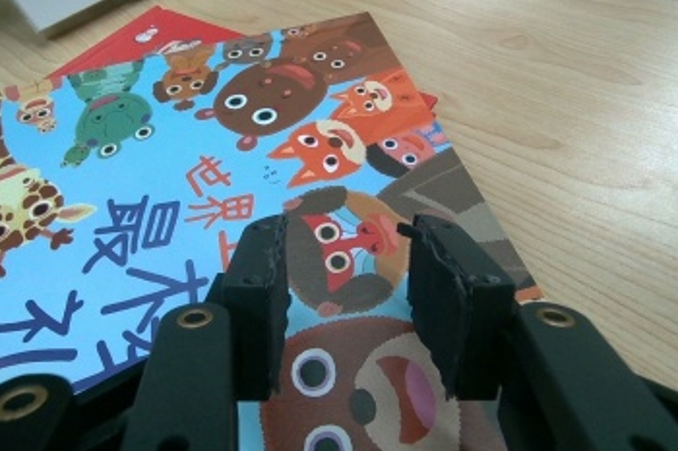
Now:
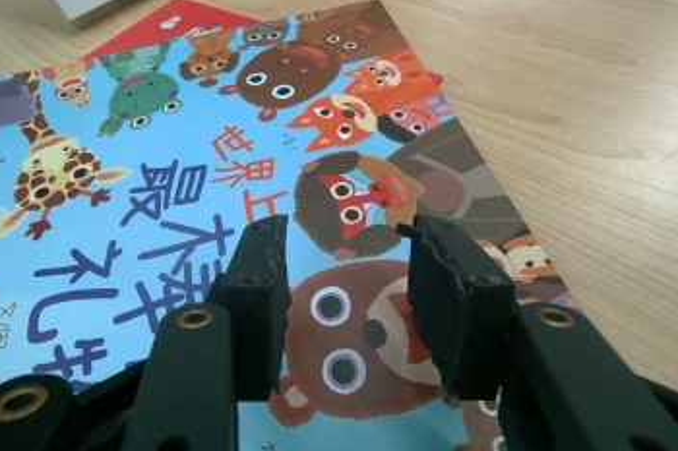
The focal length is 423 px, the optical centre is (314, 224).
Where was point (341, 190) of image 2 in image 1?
[327, 232]
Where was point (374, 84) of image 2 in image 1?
[363, 108]
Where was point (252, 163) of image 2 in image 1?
[229, 200]
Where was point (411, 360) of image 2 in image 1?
[404, 440]
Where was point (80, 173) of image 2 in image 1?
[40, 209]
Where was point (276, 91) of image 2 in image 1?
[256, 116]
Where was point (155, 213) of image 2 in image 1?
[122, 258]
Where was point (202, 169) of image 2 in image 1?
[174, 206]
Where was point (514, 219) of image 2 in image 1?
[517, 268]
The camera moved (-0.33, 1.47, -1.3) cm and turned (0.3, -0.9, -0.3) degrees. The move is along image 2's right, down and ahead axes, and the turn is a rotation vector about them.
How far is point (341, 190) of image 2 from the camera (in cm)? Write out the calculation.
Match in image 1: (327, 232)
Lens distortion: small
With the camera's turn undone = (327, 232) rotated by (-0.3, 0.9, 0.3) degrees = (334, 234)
Parallax in y = 234 - 190 = 44 px
Pixels from centre = 234 - 224 = 10 px
Depth = (focal length × move down - pixels from centre × move ahead) / parallax = (423 × 1.47 - 10 × (-1.3)) / 44 = (621.81 - (-13)) / 44 = 634.81 / 44 = 14.4 cm
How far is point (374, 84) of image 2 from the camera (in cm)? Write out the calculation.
Match in image 1: (363, 108)
Lens distortion: small
With the camera's turn undone = (363, 108) rotated by (-0.3, 0.9, 0.3) degrees = (370, 110)
Parallax in y = 110 - 84 = 26 px
Pixels from centre = 110 - 224 = -114 px
Depth = (focal length × move down - pixels from centre × move ahead) / parallax = (423 × 1.47 - (-114) × (-1.3)) / 26 = (621.81 - 148.2) / 26 = 473.61 / 26 = 18.2 cm
